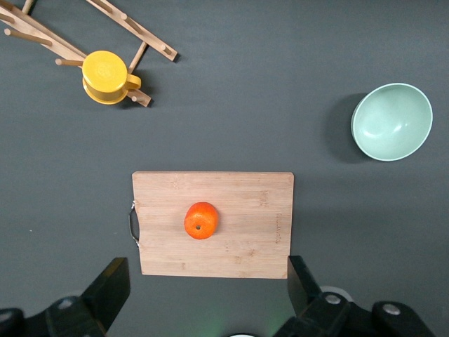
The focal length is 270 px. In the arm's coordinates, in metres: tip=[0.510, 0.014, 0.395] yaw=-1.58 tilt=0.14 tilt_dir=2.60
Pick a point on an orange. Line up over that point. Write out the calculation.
Orange: at (200, 219)
Going straight down, the gripper lands at: (235, 161)
Gap right in the image ≈ -0.064 m
Gap up in the image ≈ -0.099 m
Image right, in the arm's axes = (cos(yaw), sin(yaw)) = (cos(-1.58), sin(-1.58)) = (-0.009, -1.000)
Image up, in the arm's axes = (-sin(yaw), cos(yaw)) = (1.000, -0.009)
Move = gap right × image right + gap up × image up = -0.064 × (-0.009, -1.000) + (-0.099) × (1.000, -0.009) = (-0.098, 0.065) m
Goal = tip + move = (0.510, 0.014) + (-0.098, 0.065) = (0.412, 0.079) m
Distance to move = √((-0.098)² + 0.065²) = 0.118 m
Lined up before the move (within 0.02 m)? 0.118 ≥ 0.02, so no
